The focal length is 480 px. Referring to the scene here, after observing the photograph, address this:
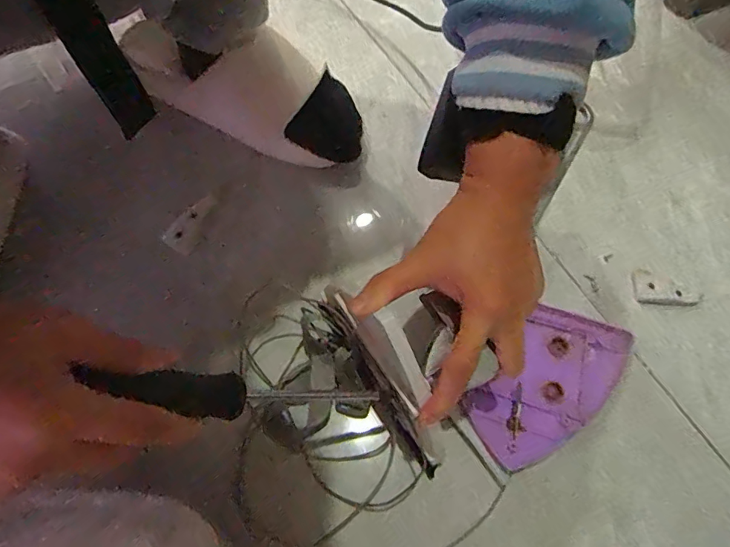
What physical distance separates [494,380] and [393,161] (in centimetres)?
24.1

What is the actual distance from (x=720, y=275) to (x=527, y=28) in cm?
34.8

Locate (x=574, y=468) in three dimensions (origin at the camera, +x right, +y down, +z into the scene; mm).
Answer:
(158, 147, 363)

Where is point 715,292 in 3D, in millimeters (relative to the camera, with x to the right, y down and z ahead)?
(318, 17, 436)

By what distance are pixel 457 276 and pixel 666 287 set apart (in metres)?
0.268

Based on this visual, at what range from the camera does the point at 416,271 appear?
0.277 m

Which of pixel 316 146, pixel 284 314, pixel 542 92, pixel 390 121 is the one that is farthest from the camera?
pixel 390 121

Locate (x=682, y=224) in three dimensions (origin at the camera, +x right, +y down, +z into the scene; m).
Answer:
(0.312, -0.048, 0.473)

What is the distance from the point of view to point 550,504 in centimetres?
35.1

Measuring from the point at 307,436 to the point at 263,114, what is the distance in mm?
296

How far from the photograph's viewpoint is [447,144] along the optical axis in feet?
1.073

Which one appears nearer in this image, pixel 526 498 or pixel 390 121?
pixel 526 498

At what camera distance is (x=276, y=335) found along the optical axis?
408 millimetres

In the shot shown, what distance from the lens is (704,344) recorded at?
41.6 centimetres

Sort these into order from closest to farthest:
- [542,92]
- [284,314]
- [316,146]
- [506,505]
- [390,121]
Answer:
1. [542,92]
2. [506,505]
3. [284,314]
4. [316,146]
5. [390,121]

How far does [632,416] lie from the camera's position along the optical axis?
38.6 cm

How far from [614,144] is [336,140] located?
0.290m

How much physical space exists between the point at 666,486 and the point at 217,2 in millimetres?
493

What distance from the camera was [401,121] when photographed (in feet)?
1.697

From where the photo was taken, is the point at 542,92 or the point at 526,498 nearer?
the point at 542,92

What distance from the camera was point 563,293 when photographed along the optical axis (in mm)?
427

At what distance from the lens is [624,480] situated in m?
0.365

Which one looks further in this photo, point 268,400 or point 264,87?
point 264,87
